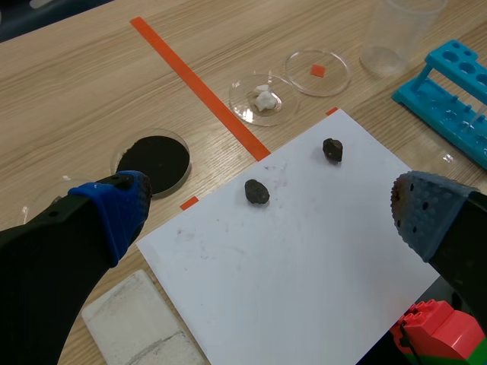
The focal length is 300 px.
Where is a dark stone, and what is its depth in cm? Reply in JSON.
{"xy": [256, 192], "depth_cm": 31.5}
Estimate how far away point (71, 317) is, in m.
0.076
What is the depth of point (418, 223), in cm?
9.5
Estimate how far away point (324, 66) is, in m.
0.429
